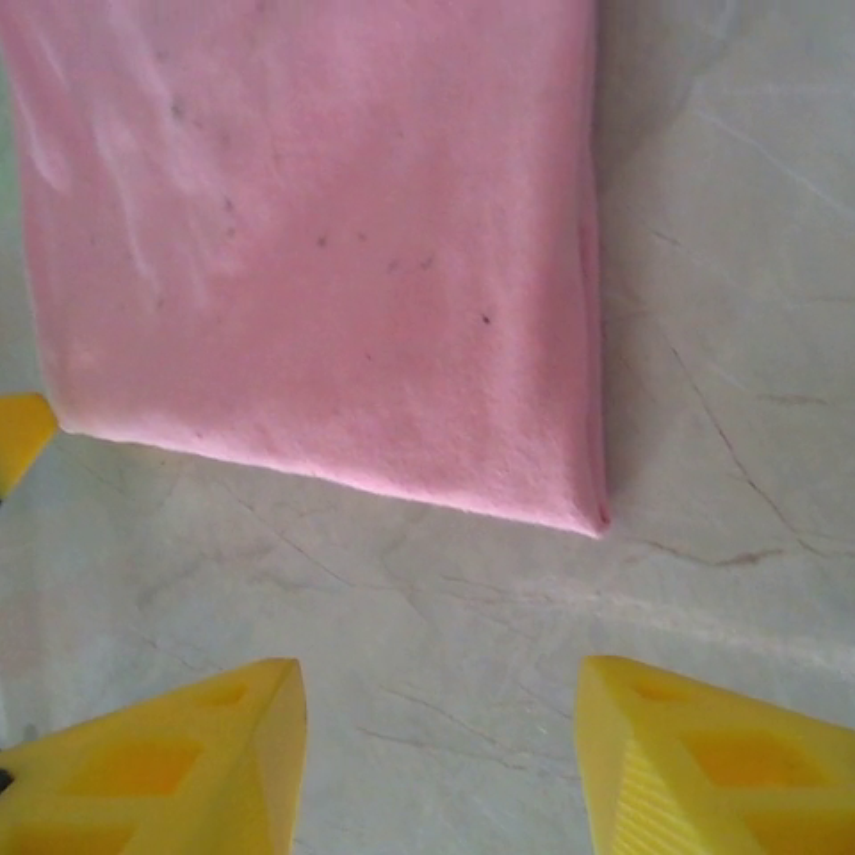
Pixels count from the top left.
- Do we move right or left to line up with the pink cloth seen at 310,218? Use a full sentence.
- In the photo, the pink cloth seen at 310,218 is found to the left of the gripper.
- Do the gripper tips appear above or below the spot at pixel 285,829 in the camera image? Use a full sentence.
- In the camera image, the gripper tips are above the spot at pixel 285,829.
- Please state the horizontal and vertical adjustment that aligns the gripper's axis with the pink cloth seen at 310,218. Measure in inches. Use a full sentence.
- The sideways and vertical offset from the gripper's axis to the pink cloth seen at 310,218 is 1.2 inches left and 1.7 inches up.
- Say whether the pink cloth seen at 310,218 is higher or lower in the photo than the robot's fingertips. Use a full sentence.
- The pink cloth seen at 310,218 is higher in the photo.
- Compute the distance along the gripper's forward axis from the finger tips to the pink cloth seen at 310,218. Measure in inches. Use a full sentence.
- To be level with the pink cloth seen at 310,218, the gripper must still advance 4.1 inches.
